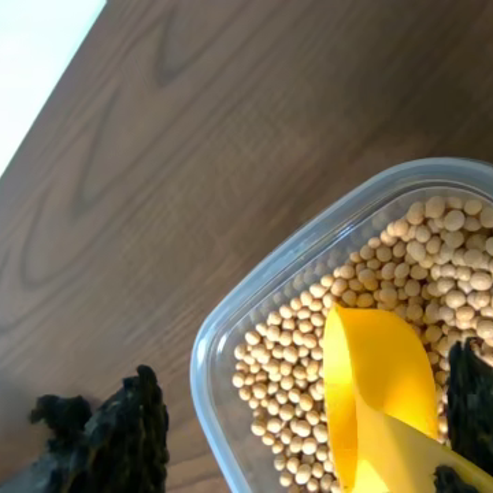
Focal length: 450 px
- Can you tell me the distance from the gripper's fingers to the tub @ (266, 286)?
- 0.086 m.
